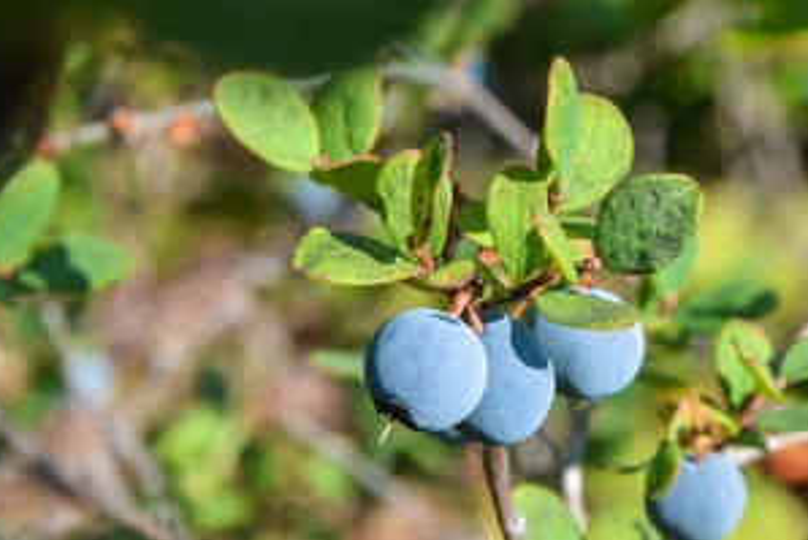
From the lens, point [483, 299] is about 18.0 centimeters away.
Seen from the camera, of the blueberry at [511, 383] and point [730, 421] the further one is point [730, 421].
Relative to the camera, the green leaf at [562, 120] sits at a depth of 18.0 centimeters.
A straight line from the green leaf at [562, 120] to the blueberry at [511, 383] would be 2.1 centimeters long.
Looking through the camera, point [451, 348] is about 16.8 centimeters away.
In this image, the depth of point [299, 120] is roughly 19.3 centimeters.
